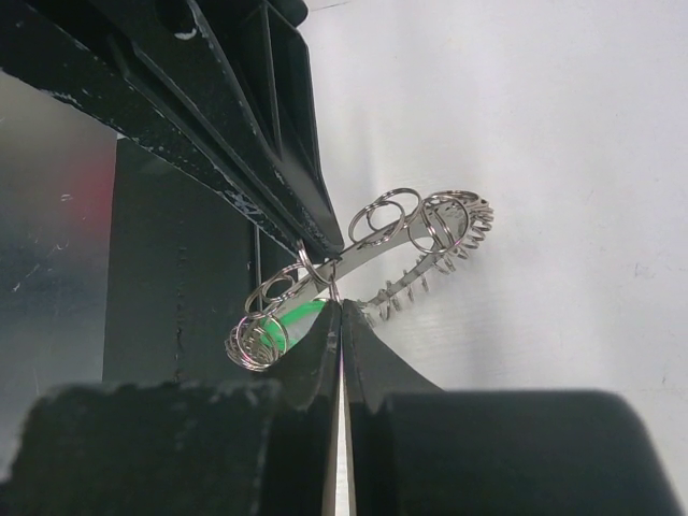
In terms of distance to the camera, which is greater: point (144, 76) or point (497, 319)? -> Point (497, 319).
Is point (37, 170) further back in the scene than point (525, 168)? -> Yes.
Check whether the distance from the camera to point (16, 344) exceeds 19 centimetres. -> Yes.
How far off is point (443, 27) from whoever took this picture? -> 33.9 centimetres.
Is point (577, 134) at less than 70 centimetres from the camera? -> Yes.
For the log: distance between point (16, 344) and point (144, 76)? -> 36.5 centimetres.
